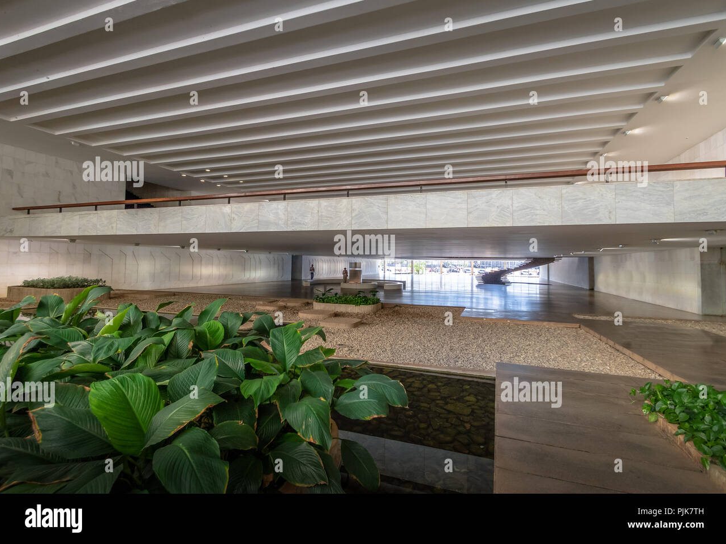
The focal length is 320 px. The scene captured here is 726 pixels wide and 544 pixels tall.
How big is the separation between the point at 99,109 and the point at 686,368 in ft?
43.5

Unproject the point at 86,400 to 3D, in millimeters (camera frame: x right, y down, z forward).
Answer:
(-1001, 467, 1179)

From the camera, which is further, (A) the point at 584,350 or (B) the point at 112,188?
(B) the point at 112,188

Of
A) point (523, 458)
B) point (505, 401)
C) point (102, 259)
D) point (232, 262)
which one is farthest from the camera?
point (232, 262)

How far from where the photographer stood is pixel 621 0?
4.33 meters

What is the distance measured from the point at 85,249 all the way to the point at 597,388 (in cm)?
1839

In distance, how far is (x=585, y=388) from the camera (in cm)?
346

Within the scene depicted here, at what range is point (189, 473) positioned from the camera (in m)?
0.91

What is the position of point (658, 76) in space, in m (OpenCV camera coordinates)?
(5.80, -3.83, 6.32)

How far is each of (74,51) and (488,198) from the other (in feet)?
27.7

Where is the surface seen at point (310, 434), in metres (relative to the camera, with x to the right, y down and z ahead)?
(-0.20, 0.63, 1.25)

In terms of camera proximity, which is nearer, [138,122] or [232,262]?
[138,122]

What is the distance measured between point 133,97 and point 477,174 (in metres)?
11.0

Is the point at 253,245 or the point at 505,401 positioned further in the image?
the point at 253,245

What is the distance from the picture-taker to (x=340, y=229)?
7.21 metres

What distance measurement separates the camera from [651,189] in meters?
5.36

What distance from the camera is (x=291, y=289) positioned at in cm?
1779

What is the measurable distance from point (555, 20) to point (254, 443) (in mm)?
7059

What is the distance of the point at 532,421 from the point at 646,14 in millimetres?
6147

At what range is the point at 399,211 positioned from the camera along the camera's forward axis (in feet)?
22.2

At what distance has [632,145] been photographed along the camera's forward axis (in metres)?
9.31

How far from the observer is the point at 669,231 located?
6380mm

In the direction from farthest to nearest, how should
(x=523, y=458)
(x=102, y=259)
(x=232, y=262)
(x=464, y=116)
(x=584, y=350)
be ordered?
(x=232, y=262) → (x=102, y=259) → (x=464, y=116) → (x=584, y=350) → (x=523, y=458)
